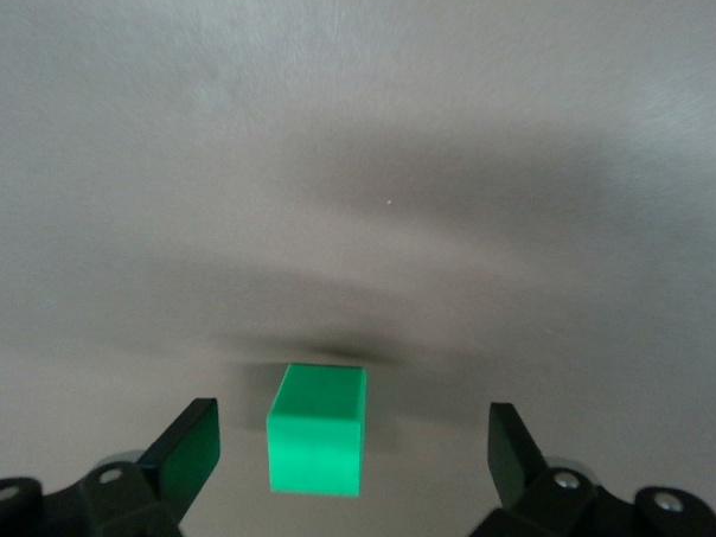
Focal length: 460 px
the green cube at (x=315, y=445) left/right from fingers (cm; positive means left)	1.4
